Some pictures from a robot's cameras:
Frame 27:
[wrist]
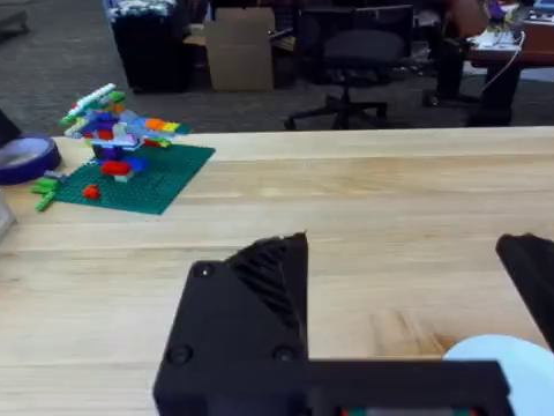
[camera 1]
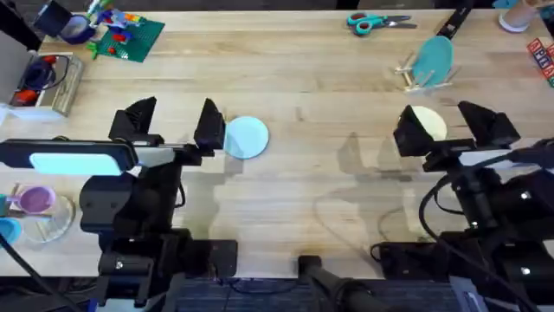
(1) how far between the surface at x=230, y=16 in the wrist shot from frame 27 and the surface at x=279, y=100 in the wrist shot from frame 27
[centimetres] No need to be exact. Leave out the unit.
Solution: 67
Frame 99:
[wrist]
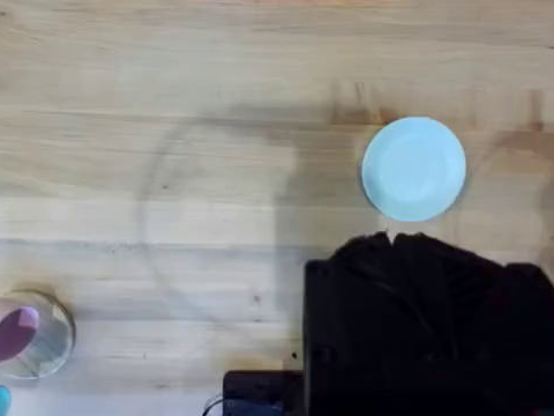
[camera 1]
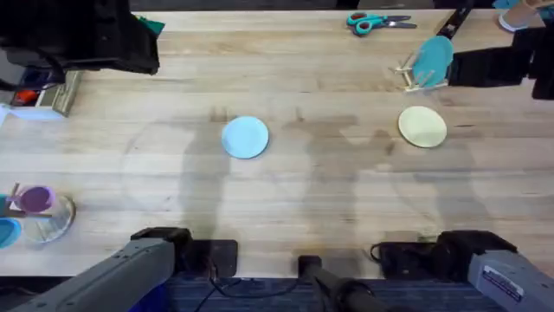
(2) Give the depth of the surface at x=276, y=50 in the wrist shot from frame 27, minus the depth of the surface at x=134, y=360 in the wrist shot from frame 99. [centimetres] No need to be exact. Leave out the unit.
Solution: 297
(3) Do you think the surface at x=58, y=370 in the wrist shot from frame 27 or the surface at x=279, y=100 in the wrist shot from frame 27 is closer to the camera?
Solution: surface at x=58, y=370 in the wrist shot from frame 27
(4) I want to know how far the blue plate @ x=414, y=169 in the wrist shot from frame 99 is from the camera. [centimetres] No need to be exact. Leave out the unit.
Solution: 46
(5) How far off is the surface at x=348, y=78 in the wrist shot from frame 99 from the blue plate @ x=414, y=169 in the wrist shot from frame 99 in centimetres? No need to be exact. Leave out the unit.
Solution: 12
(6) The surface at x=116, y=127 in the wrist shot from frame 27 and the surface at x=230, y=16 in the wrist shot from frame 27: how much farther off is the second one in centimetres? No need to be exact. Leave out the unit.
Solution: 249
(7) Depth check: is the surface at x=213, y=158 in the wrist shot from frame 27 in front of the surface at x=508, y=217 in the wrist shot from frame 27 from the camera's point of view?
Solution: Nope
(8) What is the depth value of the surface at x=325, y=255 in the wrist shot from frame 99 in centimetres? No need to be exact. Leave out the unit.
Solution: 47
